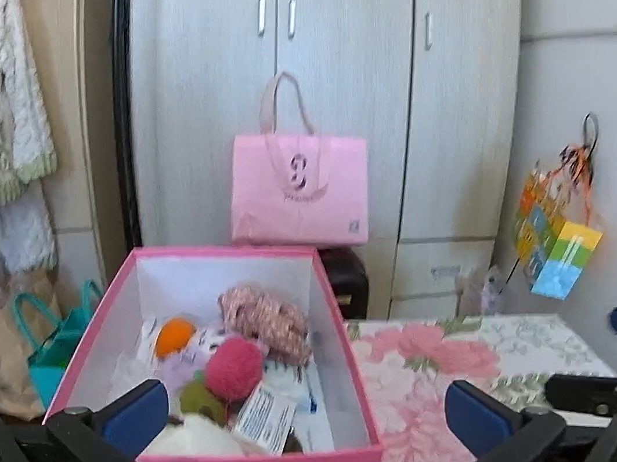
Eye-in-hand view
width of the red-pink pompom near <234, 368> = 4.6cm
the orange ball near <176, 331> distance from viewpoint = 45.0cm
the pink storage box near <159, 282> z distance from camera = 47.4cm
